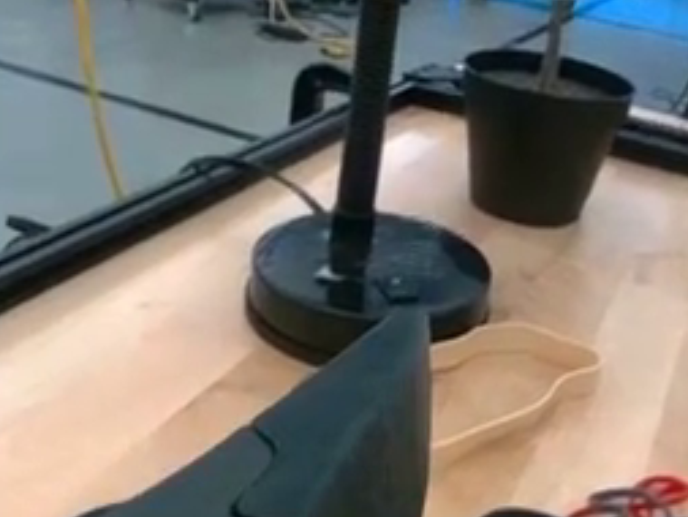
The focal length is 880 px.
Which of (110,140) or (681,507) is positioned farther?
(110,140)

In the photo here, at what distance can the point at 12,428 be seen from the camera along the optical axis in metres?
0.38

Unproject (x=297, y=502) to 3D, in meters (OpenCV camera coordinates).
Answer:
(-0.003, 0.017, 0.065)

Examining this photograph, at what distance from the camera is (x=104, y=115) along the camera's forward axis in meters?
3.12

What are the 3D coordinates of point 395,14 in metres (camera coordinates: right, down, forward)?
(0.026, -0.120, 0.428)

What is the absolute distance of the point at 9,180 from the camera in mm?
2603

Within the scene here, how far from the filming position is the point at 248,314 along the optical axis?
46.0cm

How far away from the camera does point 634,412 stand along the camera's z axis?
0.41m

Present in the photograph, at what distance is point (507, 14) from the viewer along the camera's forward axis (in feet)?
16.23

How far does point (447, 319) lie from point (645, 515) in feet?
0.43

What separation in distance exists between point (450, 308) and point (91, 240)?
0.20 metres

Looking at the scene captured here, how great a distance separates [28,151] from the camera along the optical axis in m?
2.82

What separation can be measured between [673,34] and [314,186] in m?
4.17

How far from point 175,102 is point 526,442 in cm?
307.1

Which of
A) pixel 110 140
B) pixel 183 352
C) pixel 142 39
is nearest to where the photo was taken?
pixel 183 352

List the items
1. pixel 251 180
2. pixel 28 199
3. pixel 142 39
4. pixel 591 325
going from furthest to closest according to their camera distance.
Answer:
pixel 142 39, pixel 28 199, pixel 251 180, pixel 591 325

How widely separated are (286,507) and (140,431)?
0.33 meters

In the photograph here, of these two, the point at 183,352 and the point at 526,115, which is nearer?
the point at 183,352

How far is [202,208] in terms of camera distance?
0.56 m

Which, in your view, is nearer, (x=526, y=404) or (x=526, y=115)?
(x=526, y=404)

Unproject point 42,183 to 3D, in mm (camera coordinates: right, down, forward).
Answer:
(-828, -217, 2624)

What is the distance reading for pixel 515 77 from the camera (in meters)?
0.61

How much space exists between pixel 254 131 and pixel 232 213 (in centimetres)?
260.1
